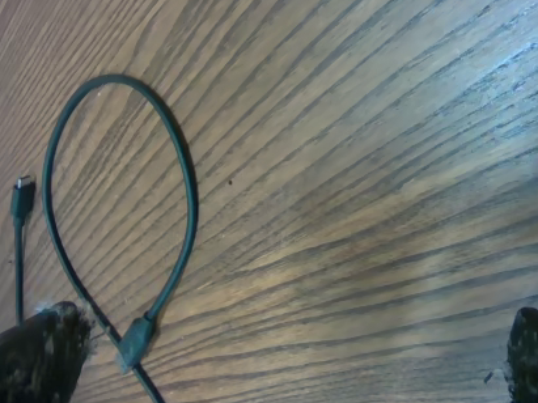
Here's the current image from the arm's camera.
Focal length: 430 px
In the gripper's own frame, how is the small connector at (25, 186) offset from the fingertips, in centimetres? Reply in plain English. The gripper should go 18.7 centimeters to the left, 5.4 centimeters down and 17.8 centimeters forward.
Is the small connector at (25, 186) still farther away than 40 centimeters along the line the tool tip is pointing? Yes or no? no
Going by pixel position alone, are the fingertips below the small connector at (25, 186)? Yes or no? Yes.
